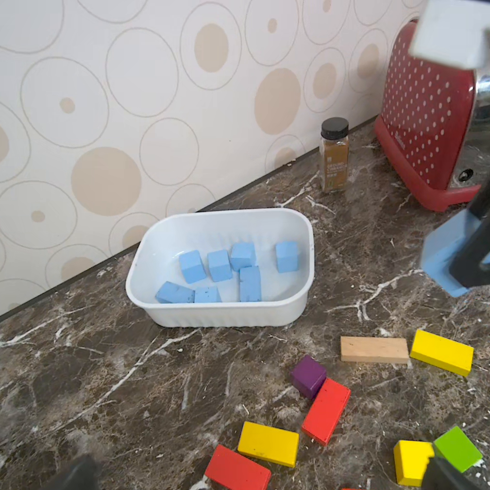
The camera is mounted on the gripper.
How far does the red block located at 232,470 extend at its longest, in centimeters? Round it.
I'd guess 6 cm.

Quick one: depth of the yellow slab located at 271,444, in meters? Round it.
About 0.33 m from the camera.

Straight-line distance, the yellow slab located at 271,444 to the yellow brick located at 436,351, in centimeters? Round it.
The distance is about 21 cm.

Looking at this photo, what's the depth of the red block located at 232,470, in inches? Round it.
13 in.

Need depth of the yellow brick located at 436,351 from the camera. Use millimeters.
The yellow brick located at 436,351 sits about 369 mm away.

